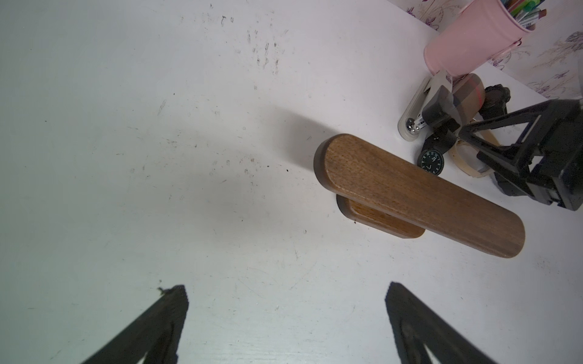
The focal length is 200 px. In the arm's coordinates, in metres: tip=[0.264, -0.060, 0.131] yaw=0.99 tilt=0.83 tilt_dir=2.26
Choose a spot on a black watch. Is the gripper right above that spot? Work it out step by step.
Black watch: at (431, 160)
Where the gripper would land: (250, 271)
Error right in the image ≈ 0.264 m
Error up in the image ≈ 0.139 m
Image right, in the arm's axes = (cos(yaw), sin(yaw)) = (cos(0.99), sin(0.99)) = (0.549, 0.836)
Image up, in the arm's axes = (-sin(yaw), cos(yaw)) = (-0.836, 0.549)
Move = error right * image right + error up * image up = 0.264 * (0.549, 0.836) + 0.139 * (-0.836, 0.549) = (0.029, 0.297) m
Target = tip + move = (0.264, -0.060) + (0.029, 0.297) = (0.293, 0.237) m
Length of the move = sqrt(0.029^2 + 0.297^2) = 0.298 m
Lined up (within 0.02 m)? 0.298 >= 0.02, so no
